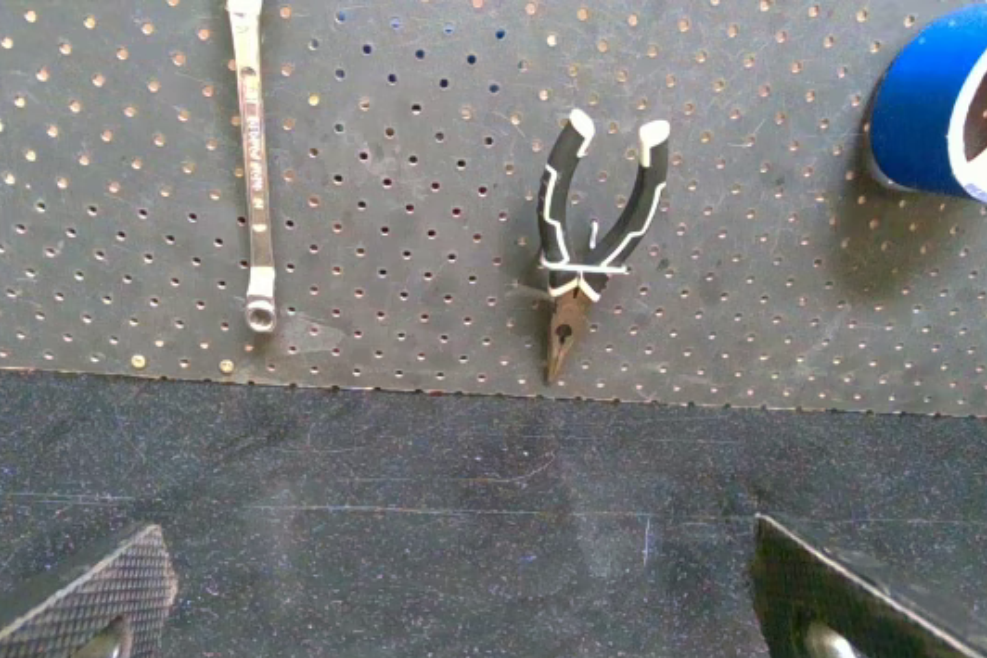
Aligning the TCP with the wrench requires a shift to the left.
Lining the jaws up with the blue tape roll requires a translation of 22 cm to the right and 6 cm up.
In the left-right direction, the pliers is displaced from the claw by 5 cm to the right.
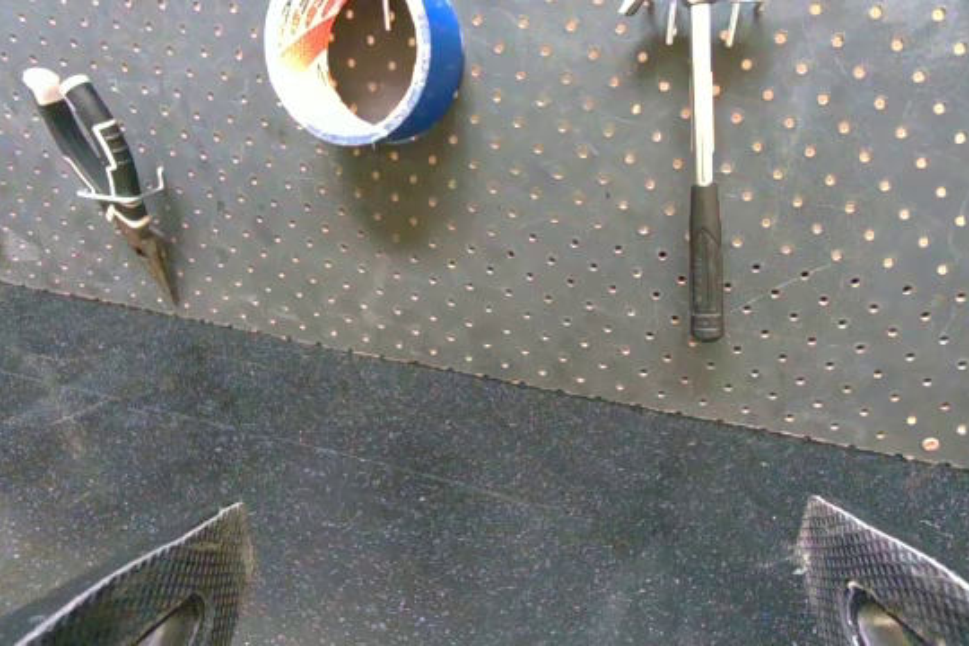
Aligning the TCP with the blue tape roll at (323, 104) requires a shift to the left.
Lining the jaws up with the pliers at (76, 115) requires a translation of 29 cm to the left and 2 cm up.
